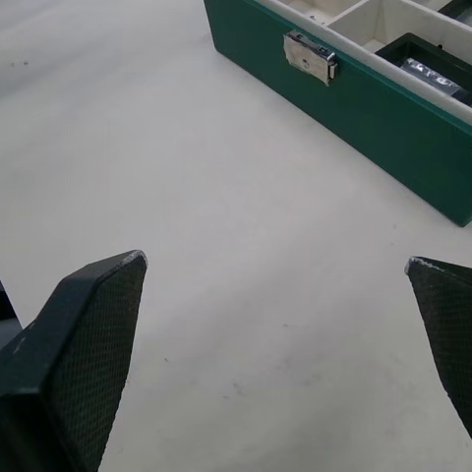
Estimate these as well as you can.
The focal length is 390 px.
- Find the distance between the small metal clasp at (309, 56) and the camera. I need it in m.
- 0.20 m
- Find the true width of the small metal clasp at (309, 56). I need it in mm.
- 17 mm
